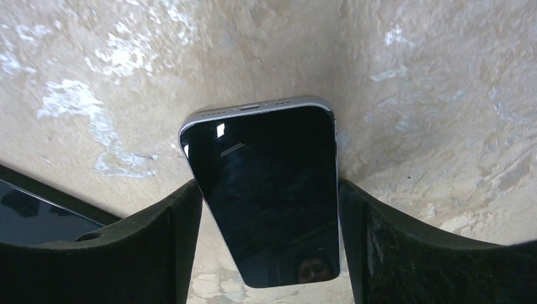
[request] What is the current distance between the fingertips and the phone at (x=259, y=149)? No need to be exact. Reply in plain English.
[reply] The straight-line distance between the gripper tips and the phone at (x=259, y=149) is 3 centimeters.
